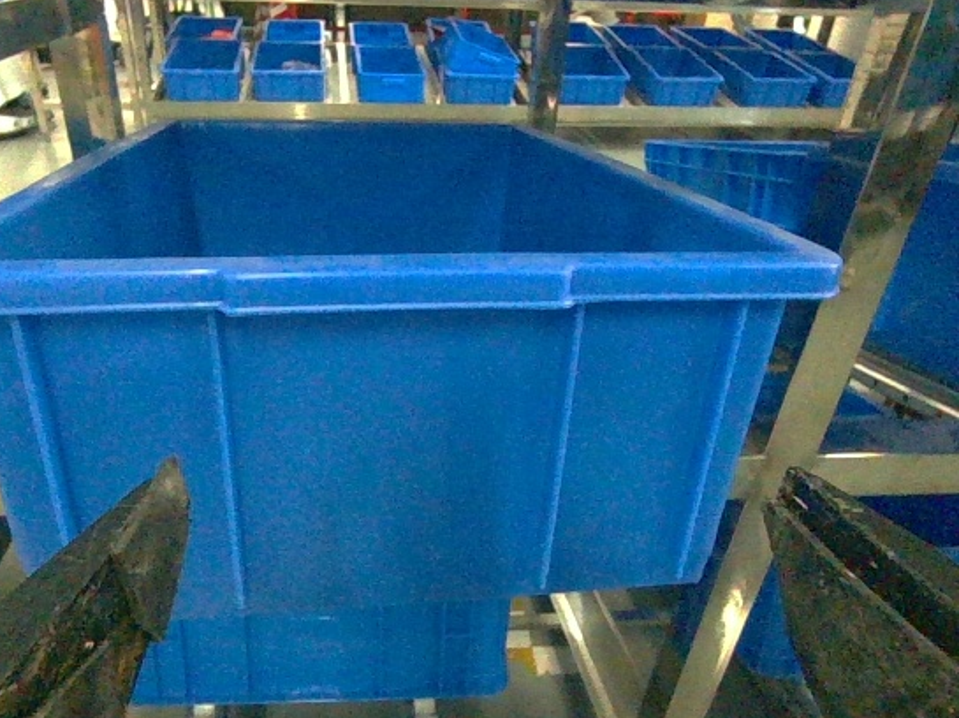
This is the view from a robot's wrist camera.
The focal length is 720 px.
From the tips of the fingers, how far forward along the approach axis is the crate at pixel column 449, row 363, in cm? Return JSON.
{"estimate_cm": 15.4}
